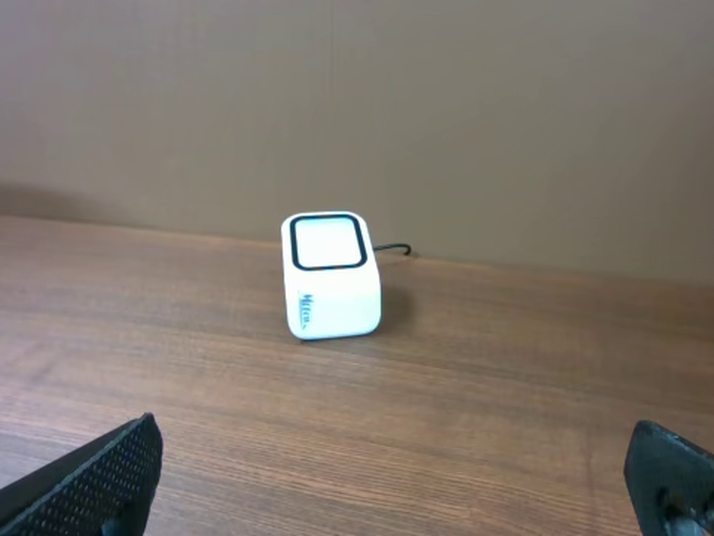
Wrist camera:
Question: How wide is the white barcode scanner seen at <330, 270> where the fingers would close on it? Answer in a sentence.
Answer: A grasp on the white barcode scanner seen at <330, 270> requires a jaw opening of about 88 millimeters.

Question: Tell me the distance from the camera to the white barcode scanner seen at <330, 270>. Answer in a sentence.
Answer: The distance from the camera to the white barcode scanner seen at <330, 270> is 465 millimeters.

